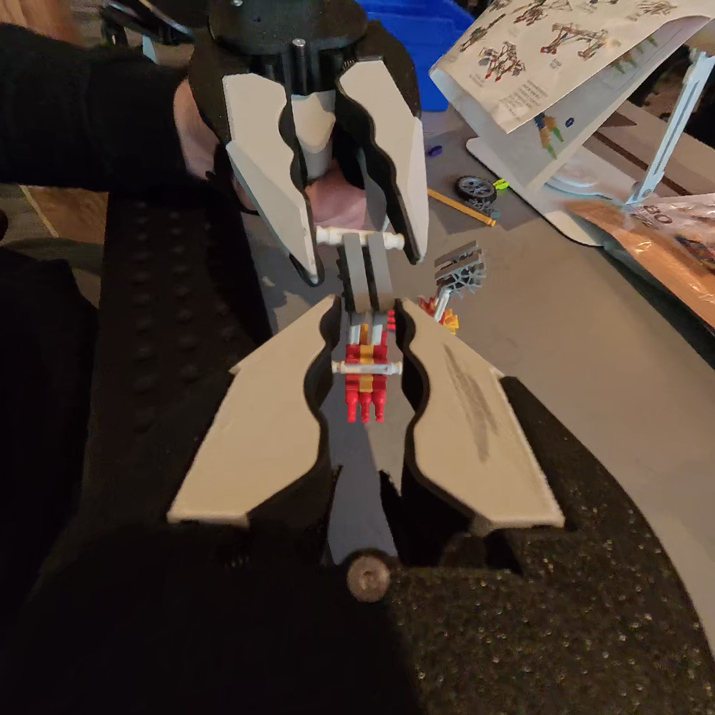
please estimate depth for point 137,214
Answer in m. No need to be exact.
Around 0.29 m.
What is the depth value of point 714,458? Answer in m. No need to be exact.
Around 0.22 m.
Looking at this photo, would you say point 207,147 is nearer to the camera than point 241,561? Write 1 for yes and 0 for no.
0
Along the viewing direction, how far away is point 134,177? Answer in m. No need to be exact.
Around 0.28 m.
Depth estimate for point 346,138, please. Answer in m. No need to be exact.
Around 0.18 m.
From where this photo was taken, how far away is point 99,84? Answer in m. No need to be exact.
Around 0.26 m.
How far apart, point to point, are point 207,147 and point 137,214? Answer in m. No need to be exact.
Around 0.08 m.
